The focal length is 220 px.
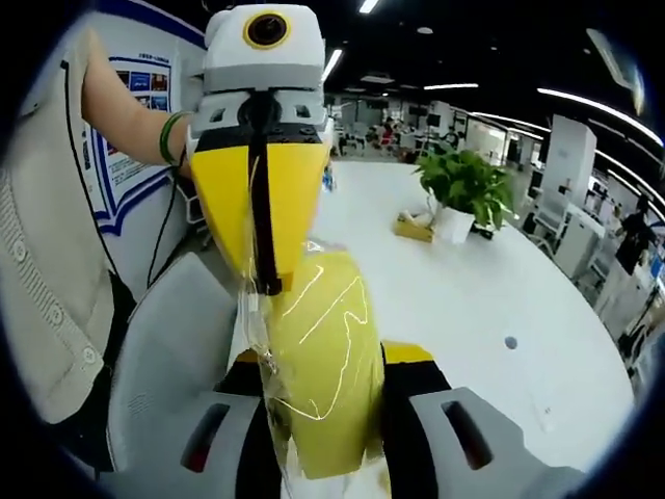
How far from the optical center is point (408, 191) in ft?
3.75

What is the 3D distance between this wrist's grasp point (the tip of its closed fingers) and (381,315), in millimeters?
349

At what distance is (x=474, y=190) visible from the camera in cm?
56.2

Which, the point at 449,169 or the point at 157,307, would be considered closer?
the point at 157,307

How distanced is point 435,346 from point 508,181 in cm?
57.2

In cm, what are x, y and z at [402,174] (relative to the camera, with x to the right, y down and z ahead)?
(49.9, -52.2, 148.2)

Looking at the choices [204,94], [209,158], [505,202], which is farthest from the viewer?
[505,202]

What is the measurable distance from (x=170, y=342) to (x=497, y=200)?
2.942ft

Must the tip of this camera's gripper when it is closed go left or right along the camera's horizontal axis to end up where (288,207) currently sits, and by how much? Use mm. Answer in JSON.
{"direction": "left", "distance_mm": 28}

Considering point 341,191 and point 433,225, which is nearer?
point 433,225

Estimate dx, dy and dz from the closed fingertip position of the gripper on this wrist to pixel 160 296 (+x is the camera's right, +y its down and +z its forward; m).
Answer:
(-0.305, 0.031, 0.151)

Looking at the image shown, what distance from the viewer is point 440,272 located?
571 mm

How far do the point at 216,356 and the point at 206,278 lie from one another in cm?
15.8

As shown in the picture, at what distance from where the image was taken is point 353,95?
5115mm

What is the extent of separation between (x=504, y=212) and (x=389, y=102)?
6127mm

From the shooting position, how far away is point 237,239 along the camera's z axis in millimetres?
69

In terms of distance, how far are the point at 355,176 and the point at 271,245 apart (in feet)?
4.49

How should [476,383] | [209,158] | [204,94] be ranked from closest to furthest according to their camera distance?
[209,158] < [204,94] < [476,383]

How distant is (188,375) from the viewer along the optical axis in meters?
0.26

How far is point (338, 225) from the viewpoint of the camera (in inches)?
30.96

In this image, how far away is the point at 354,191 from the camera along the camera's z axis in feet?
3.60

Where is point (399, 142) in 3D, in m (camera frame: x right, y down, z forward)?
(1.837, -2.887, 5.481)

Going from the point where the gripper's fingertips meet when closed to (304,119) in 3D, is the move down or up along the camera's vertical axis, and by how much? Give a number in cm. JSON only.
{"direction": "up", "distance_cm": 12.5}

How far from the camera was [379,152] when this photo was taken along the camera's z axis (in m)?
5.55

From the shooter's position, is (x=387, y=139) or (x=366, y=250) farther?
(x=387, y=139)

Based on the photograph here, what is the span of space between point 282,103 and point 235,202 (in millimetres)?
76

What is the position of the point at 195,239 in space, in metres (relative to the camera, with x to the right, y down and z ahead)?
(-1.529, -0.070, 2.087)
